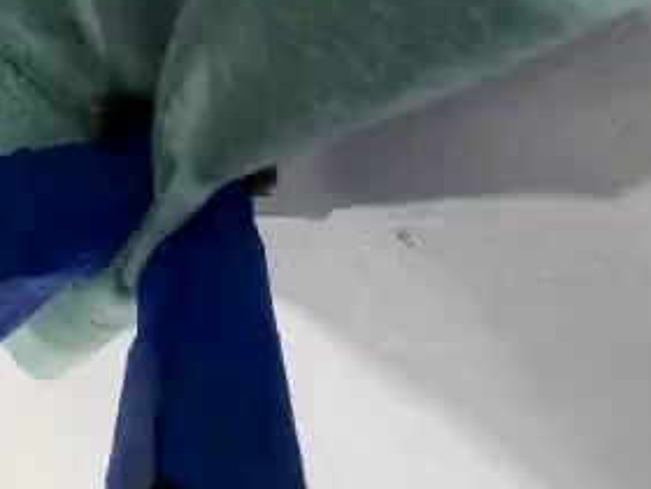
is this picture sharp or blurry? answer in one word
blurry
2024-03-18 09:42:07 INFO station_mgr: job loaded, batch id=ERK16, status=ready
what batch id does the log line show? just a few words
batch id ERK16
How far into the scene is point x=491, y=397, counting from the camera?
15.7 cm
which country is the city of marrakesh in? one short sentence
marrakesh is in morocco.
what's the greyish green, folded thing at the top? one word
cloth
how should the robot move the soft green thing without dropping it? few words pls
pinch it firmly, lift slowly
